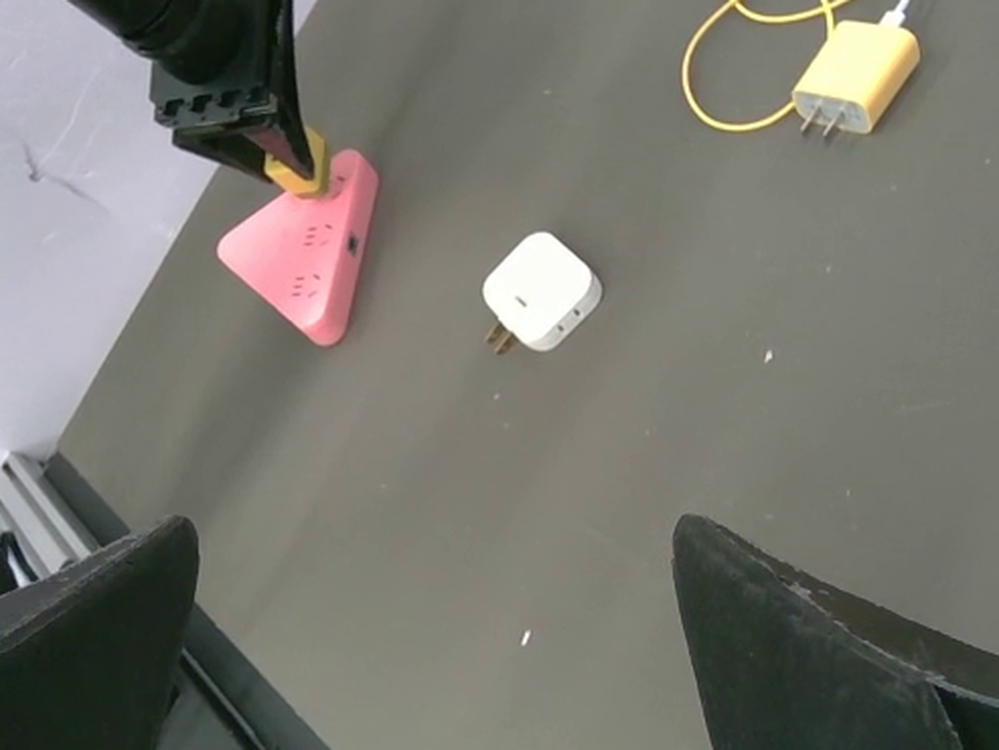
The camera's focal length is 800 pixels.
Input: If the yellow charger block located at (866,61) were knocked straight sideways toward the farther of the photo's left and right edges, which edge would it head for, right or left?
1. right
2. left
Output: 2
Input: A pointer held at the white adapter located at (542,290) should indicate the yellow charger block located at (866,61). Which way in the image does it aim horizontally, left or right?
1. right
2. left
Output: 1
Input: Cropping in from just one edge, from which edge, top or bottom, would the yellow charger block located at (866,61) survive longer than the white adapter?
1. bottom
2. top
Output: 1
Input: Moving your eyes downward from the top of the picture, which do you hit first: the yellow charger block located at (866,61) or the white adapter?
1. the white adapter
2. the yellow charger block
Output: 2
